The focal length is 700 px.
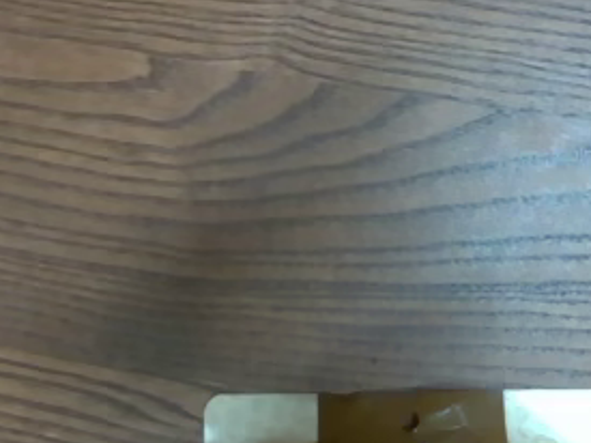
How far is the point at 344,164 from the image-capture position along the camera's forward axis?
26.1 centimetres

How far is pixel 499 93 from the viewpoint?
25.3cm

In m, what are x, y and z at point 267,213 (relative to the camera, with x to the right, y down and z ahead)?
(-0.010, -0.002, 0.265)

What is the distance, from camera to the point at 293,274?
0.264 m

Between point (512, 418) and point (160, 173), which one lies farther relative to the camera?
point (160, 173)

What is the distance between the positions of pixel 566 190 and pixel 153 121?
6.12 inches

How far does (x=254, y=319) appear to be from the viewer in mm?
266

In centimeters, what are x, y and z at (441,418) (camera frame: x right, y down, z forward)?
(5.3, 7.2, 25.0)

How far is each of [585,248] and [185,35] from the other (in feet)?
0.550

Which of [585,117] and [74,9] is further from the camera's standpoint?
[74,9]

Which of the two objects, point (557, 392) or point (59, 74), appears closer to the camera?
point (557, 392)

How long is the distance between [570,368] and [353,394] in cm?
8.0

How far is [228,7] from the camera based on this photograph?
0.876 ft

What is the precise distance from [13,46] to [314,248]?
0.141 metres

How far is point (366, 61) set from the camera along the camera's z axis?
0.853ft

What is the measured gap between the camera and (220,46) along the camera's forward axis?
0.878 ft

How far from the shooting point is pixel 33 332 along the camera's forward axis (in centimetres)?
27.8

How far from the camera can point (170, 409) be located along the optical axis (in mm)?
270

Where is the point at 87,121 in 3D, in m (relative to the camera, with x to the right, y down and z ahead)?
(-0.080, -0.038, 0.274)

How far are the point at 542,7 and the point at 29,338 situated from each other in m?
0.232

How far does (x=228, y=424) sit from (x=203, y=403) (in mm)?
13
